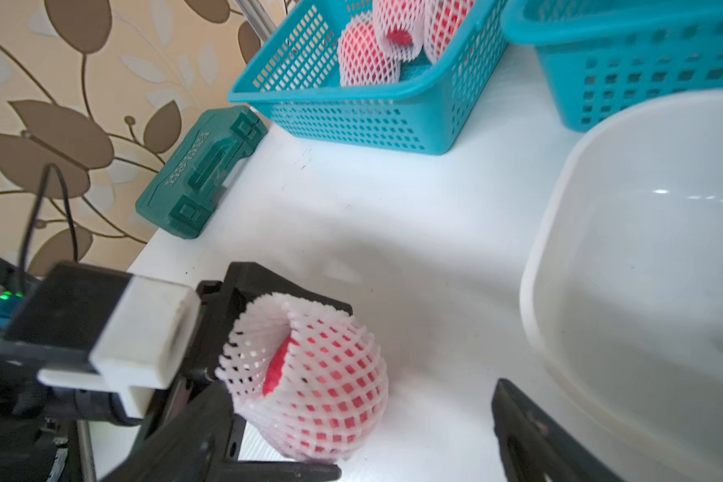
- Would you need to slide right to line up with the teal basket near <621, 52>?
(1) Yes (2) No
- 1
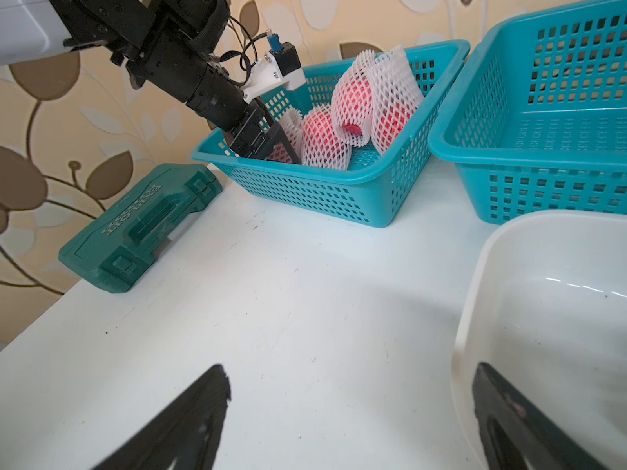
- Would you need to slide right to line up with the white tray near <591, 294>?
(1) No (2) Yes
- 2
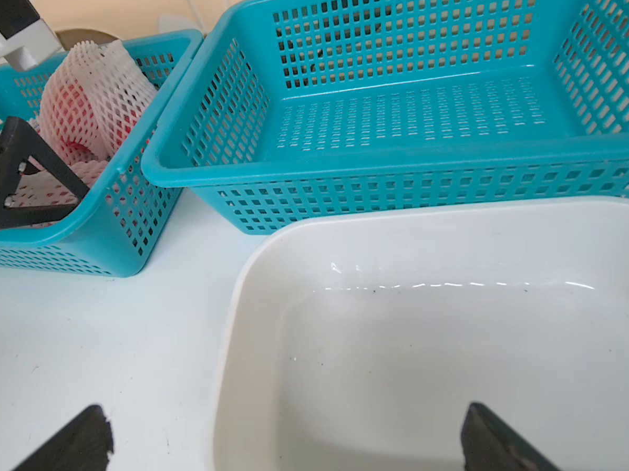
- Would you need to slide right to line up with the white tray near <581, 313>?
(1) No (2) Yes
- 2
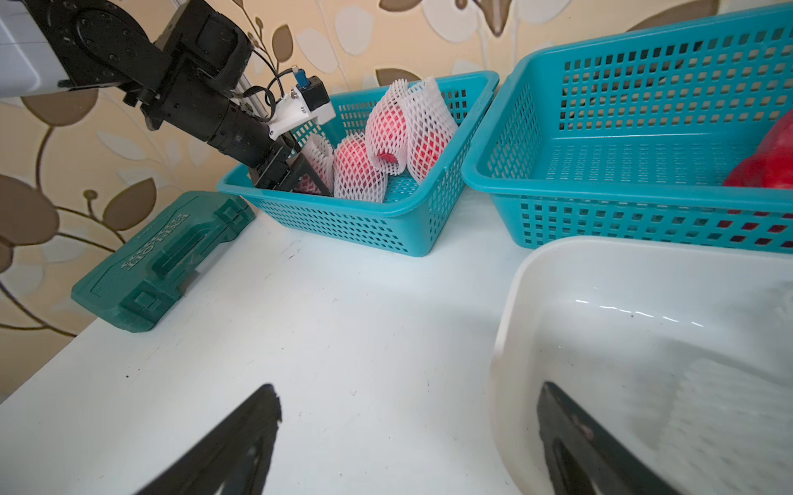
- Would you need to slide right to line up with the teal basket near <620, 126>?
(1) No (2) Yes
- 2
